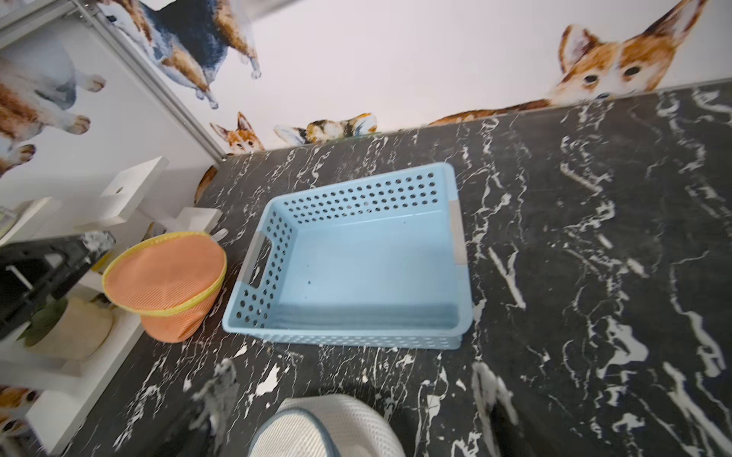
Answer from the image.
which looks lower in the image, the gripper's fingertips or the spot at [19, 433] the spot at [19, 433]
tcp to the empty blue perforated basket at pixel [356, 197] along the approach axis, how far 33 cm
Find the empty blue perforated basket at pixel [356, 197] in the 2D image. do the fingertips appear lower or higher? lower
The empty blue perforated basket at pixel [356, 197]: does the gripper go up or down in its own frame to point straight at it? down
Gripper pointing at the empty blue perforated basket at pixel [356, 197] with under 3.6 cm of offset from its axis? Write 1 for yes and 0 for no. 0
